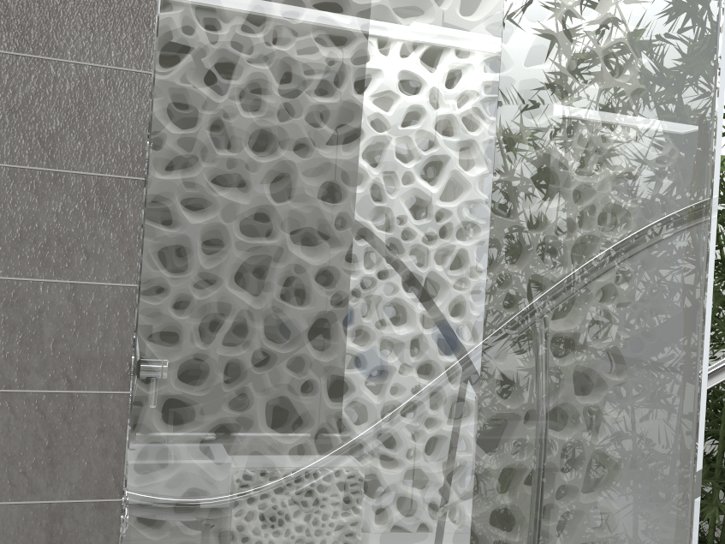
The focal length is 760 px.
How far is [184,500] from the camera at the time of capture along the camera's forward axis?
97 cm

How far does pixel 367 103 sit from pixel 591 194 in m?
0.37

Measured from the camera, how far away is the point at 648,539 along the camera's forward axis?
1.19m

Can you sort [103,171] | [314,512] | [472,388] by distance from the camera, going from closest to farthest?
[103,171]
[314,512]
[472,388]

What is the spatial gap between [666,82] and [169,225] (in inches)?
31.2

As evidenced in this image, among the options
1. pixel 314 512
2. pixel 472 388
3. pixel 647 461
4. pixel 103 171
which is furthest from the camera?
pixel 647 461

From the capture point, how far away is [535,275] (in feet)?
3.67

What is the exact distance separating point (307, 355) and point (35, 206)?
385 mm

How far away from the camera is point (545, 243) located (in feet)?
3.69

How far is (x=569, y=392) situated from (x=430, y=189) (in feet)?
1.23

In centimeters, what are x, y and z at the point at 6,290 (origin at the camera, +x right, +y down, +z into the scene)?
(-42, 2, 91)

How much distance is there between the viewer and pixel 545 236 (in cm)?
112

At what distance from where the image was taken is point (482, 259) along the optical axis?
3.59 feet

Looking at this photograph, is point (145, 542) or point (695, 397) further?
point (695, 397)

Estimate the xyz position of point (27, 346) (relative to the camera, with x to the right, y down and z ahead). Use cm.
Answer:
(-40, 9, 92)

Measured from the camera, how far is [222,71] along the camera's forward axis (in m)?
0.98

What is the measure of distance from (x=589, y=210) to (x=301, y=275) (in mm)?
456

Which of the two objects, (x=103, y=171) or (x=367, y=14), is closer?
(x=103, y=171)

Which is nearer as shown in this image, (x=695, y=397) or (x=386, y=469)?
(x=386, y=469)

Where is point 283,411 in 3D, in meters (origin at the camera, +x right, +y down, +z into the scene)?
(-0.10, 0.19, 1.01)

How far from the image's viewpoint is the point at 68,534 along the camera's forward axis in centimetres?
93

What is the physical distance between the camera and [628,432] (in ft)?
3.85

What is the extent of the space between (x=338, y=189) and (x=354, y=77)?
15 centimetres
